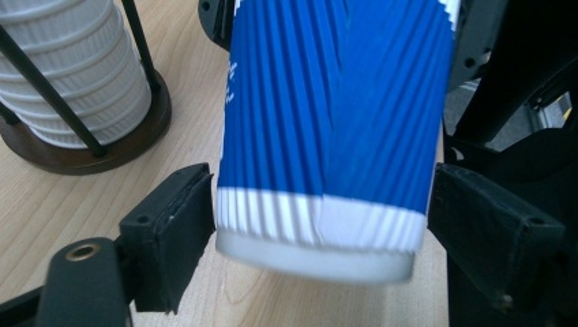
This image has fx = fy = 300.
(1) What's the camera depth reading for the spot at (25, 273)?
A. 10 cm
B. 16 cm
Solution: B. 16 cm
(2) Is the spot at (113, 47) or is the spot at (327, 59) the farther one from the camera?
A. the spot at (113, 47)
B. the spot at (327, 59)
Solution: A. the spot at (113, 47)
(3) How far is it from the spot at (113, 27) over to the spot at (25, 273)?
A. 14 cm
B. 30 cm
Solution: A. 14 cm
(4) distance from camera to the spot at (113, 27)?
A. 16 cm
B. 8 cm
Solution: A. 16 cm
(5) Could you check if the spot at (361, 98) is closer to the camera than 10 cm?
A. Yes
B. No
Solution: A. Yes
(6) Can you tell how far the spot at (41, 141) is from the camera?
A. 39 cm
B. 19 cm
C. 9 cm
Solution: B. 19 cm
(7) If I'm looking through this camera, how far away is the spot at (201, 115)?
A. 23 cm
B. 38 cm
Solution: A. 23 cm
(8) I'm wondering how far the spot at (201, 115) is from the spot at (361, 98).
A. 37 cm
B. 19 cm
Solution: B. 19 cm
